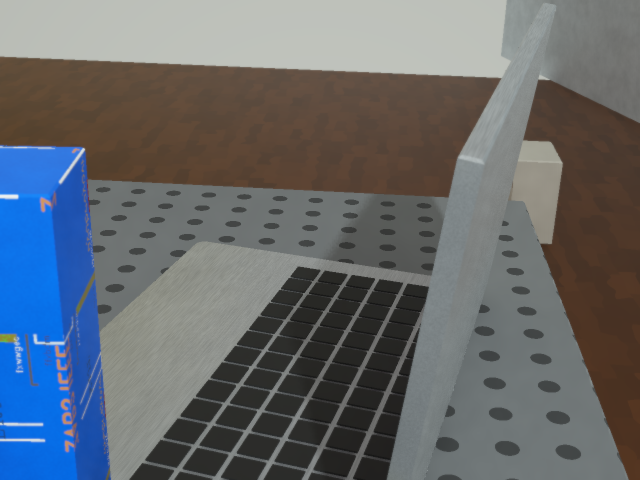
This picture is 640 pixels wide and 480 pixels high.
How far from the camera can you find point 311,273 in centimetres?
61.5

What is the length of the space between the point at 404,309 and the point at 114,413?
19.7 cm

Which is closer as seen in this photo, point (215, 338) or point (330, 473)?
point (330, 473)

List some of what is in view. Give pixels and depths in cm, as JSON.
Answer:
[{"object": "laptop", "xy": [313, 338], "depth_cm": 53.4}]

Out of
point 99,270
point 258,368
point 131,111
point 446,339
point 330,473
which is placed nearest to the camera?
point 446,339

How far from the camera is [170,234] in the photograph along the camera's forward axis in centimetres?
70.1

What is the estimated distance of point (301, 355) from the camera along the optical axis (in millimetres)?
517

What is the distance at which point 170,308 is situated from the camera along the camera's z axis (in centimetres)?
56.6

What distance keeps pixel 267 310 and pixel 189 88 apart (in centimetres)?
395.7

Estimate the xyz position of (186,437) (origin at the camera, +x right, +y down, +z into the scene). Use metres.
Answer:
(-0.064, 0.095, 0.443)

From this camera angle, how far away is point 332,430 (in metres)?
0.45

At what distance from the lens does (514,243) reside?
703mm

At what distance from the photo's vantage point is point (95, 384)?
32.1 centimetres

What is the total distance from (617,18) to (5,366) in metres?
4.26

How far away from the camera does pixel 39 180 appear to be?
0.27m

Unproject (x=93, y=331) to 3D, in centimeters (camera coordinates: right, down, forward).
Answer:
(-7.8, 3.2, 31.6)

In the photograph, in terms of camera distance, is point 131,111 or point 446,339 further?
point 131,111

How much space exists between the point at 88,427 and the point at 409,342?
0.850 feet
